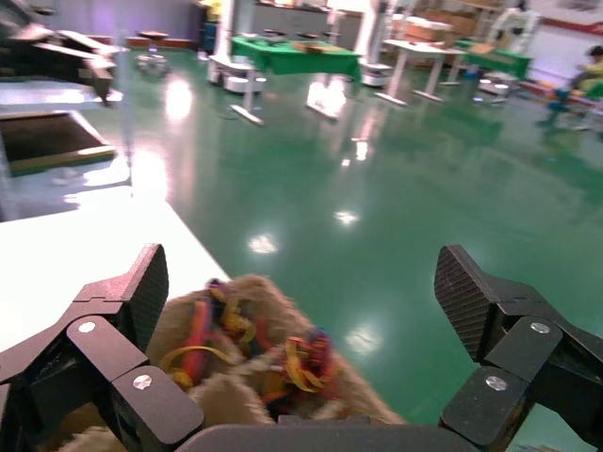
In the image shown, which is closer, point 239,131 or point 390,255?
point 390,255

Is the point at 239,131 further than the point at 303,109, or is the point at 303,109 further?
the point at 303,109

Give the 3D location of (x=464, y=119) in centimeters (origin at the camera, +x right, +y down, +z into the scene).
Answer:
(186.9, -123.1, 486.2)

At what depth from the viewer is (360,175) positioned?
3100 millimetres

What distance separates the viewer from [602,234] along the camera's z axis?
9.952 ft

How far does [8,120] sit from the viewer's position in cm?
181.4

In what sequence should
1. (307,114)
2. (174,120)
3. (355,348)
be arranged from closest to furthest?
(355,348), (174,120), (307,114)

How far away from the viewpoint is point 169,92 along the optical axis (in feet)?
13.063

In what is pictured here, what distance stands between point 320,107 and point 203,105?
48.76 inches

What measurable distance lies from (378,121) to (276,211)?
7.305ft

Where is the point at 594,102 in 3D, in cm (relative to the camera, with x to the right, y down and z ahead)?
(402.0, -171.0, 592.3)

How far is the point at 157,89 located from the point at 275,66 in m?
1.389

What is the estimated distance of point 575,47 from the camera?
600.3cm

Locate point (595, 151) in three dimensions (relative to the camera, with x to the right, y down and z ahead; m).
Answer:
(3.181, -0.812, 4.652)

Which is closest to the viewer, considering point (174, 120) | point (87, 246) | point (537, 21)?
point (87, 246)

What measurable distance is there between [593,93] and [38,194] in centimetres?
683.5

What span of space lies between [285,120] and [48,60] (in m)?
3.631

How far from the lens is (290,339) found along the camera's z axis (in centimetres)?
42.8

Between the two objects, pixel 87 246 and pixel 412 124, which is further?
pixel 412 124

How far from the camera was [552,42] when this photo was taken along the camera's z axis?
6.127m

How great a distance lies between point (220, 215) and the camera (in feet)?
7.632

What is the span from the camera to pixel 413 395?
1551mm

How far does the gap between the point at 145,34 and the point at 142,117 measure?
2.190m
